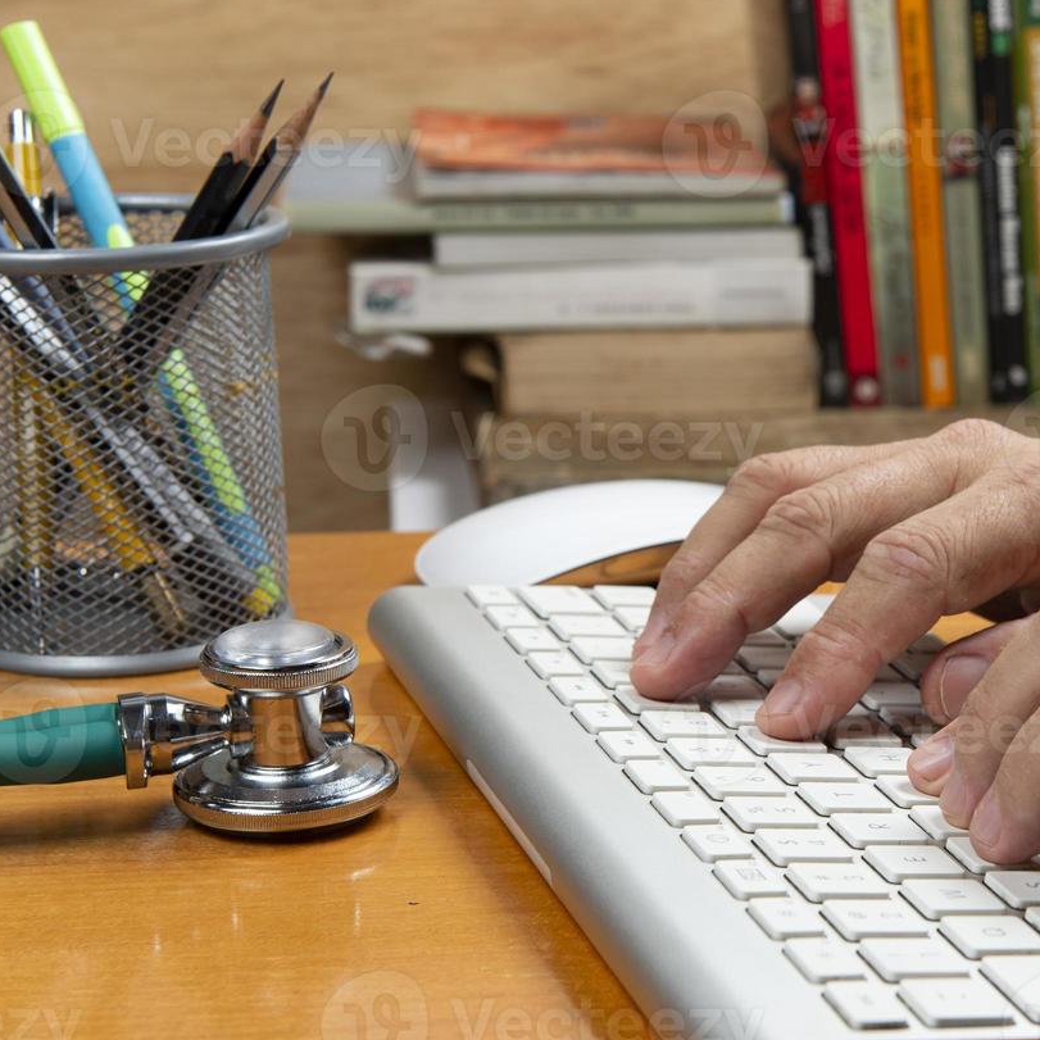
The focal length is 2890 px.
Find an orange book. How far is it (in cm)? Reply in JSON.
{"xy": [923, 167], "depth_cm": 110.7}
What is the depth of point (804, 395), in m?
1.098
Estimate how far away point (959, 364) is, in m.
1.125
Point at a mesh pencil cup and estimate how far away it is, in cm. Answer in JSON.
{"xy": [109, 445], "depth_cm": 70.0}
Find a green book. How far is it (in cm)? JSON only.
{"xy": [880, 139], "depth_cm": 110.0}
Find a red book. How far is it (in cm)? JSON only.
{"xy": [841, 146], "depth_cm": 109.9}
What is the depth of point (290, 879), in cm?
63.1
